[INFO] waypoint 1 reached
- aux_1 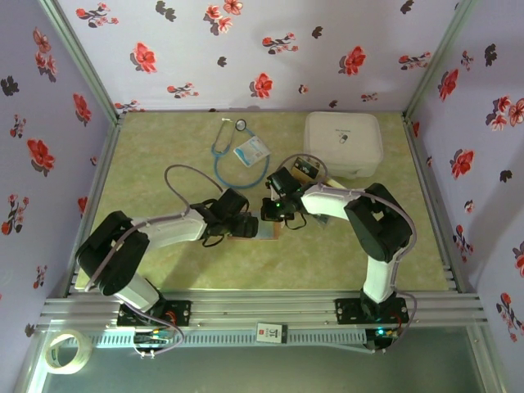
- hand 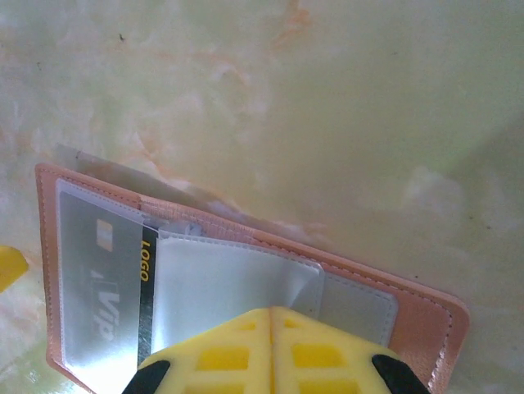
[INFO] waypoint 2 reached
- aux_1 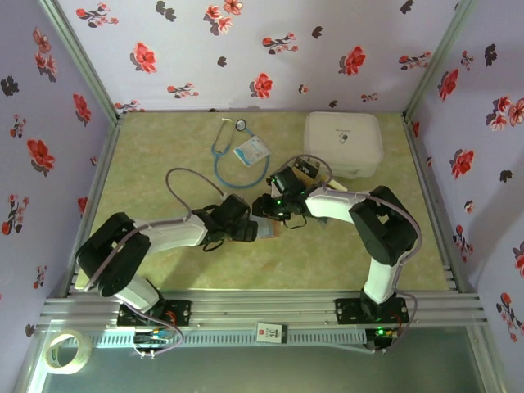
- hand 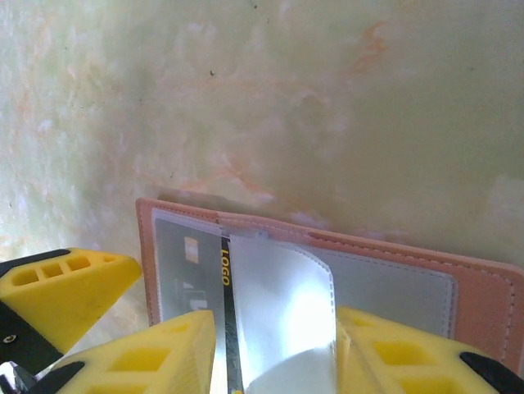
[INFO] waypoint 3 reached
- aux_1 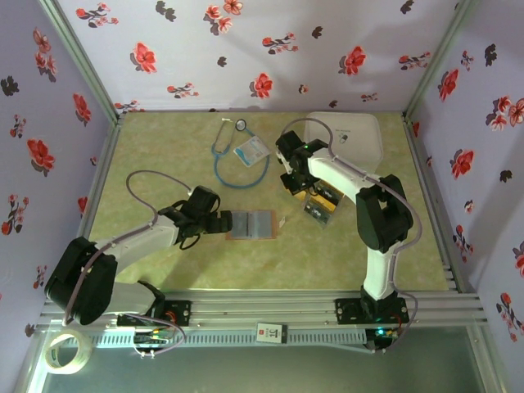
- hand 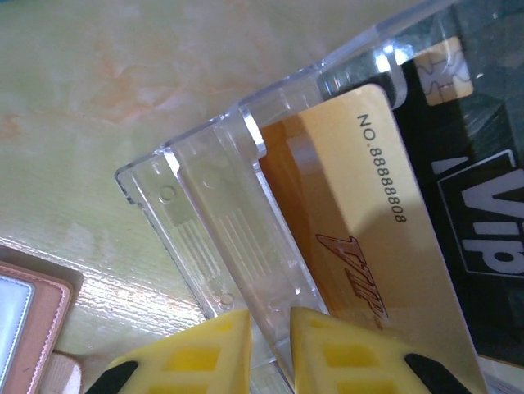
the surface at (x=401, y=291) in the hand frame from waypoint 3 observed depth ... 0.080 meters
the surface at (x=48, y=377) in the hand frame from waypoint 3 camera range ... 0.161 meters
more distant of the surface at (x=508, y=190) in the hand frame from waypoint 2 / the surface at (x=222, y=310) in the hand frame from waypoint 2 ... The surface at (x=222, y=310) in the hand frame from waypoint 2
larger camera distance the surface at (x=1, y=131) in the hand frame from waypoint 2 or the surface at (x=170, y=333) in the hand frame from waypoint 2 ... The surface at (x=1, y=131) in the hand frame from waypoint 2
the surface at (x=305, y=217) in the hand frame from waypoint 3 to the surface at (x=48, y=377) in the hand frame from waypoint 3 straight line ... 0.163 meters
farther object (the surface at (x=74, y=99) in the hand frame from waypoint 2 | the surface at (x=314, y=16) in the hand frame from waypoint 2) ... The surface at (x=74, y=99) in the hand frame from waypoint 2
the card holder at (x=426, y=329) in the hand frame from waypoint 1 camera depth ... 0.079 meters
